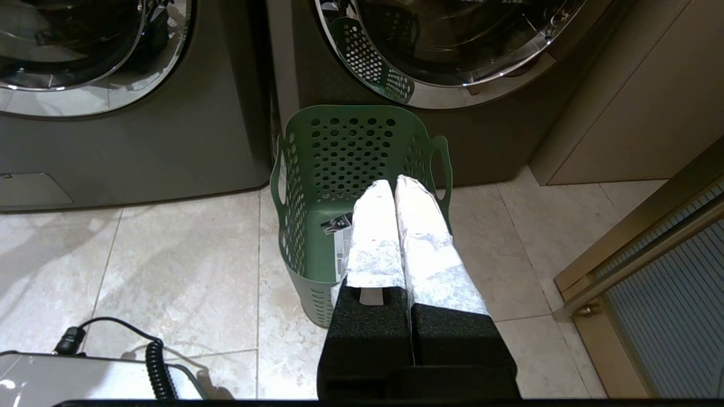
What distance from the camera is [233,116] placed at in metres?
0.764

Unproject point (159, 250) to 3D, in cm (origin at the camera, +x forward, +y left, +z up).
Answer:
(86.4, 49.0, -10.9)

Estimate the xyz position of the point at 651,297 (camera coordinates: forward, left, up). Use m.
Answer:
(0.646, -0.521, -0.167)

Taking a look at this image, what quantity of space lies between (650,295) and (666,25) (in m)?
0.499

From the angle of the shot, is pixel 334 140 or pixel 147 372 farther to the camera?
pixel 334 140

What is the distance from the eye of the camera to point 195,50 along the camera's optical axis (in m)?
0.633

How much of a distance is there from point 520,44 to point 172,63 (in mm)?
656

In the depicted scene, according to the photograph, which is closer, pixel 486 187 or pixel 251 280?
pixel 251 280

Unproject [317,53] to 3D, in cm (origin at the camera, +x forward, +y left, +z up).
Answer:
(65.1, 8.4, 27.2)

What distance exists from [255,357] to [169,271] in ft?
0.968

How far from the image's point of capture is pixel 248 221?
929 mm

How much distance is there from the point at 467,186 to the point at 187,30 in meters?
0.780

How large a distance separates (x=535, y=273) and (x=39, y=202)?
121.1cm

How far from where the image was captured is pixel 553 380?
758 mm

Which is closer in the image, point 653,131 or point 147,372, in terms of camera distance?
point 147,372

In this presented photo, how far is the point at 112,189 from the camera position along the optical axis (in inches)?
33.78

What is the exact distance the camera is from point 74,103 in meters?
0.653

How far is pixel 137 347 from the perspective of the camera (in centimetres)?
73.5

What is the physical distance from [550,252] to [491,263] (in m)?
0.169

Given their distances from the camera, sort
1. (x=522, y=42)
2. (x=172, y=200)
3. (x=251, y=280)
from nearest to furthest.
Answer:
(x=522, y=42) → (x=251, y=280) → (x=172, y=200)

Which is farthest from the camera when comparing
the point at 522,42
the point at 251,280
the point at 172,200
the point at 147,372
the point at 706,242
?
the point at 172,200

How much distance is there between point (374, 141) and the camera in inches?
32.14

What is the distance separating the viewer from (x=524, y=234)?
961 millimetres
